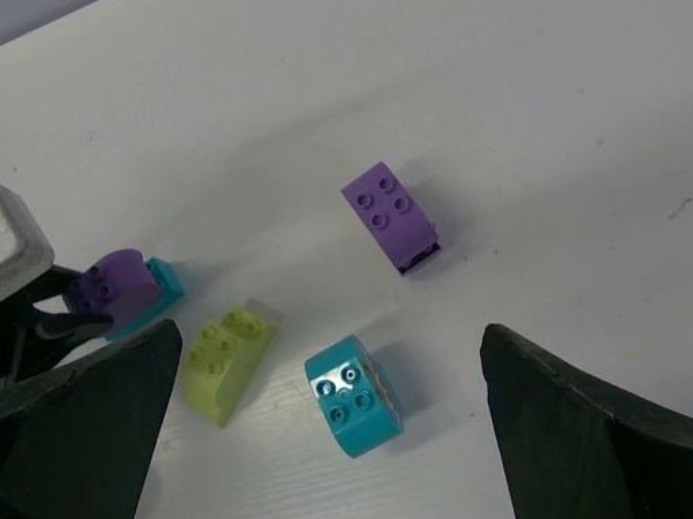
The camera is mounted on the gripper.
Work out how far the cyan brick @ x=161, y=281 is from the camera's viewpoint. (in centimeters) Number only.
37.9
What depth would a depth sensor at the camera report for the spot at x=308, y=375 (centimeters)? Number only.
29.9
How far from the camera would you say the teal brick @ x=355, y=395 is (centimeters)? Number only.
28.4
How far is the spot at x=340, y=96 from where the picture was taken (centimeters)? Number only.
40.5
